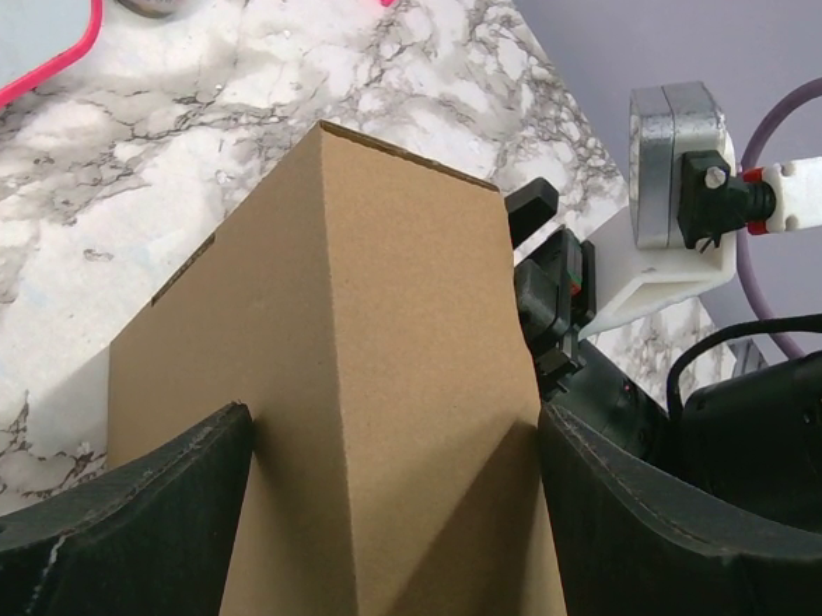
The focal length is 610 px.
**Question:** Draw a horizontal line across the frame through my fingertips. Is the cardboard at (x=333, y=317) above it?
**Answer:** yes

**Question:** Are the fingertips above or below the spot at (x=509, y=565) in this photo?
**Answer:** above

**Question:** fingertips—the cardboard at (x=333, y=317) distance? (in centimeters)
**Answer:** ~3.6 centimetres

